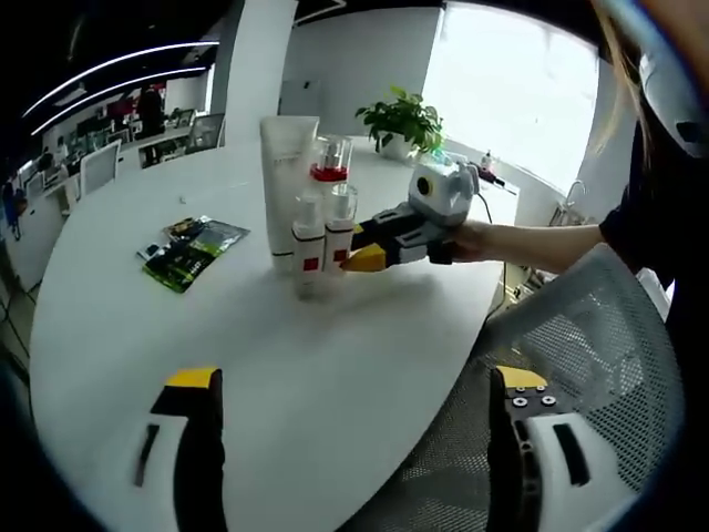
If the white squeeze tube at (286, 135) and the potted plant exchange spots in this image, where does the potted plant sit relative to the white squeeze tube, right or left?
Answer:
Left
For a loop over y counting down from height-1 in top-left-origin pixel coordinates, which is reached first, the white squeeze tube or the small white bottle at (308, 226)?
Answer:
The small white bottle
